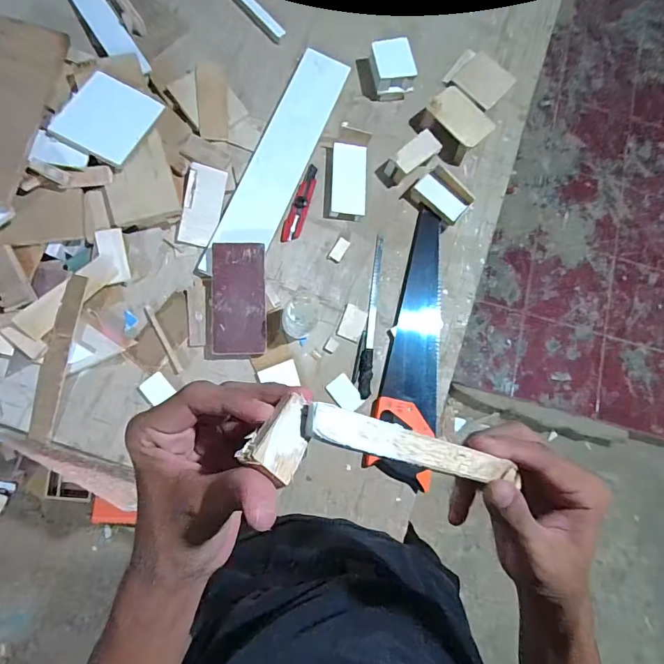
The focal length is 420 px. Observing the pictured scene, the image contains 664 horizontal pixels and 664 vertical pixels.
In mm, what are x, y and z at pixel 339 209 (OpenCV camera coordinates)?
(14, -232, 789)

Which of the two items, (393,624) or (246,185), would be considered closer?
(393,624)

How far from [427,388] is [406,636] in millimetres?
442

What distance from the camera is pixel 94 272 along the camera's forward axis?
690 millimetres

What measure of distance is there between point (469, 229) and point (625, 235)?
3.450 ft

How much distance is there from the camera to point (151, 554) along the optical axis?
0.22 meters

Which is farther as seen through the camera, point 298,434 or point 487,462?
point 487,462

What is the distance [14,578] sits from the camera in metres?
1.25

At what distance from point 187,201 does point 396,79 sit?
46.9 cm

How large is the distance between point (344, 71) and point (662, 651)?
1.95 metres

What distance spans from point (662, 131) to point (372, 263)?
147.5 cm

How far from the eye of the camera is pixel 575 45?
5.203 feet

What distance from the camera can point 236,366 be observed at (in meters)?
0.73

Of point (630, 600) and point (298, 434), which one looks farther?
point (630, 600)

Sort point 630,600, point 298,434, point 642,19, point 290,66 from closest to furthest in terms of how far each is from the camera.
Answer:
point 298,434
point 290,66
point 630,600
point 642,19

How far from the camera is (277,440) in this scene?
0.660ft

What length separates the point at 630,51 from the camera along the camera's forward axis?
5.145 feet

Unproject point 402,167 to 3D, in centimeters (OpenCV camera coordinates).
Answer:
(13.1, -30.6, 77.1)

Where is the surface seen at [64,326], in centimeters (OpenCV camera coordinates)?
(-42.5, -0.9, 66.0)

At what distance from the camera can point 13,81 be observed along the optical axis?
0.68 m

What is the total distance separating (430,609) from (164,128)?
0.83m

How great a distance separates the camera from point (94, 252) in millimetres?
711

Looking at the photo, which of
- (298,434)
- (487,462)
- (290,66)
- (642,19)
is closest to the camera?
(298,434)
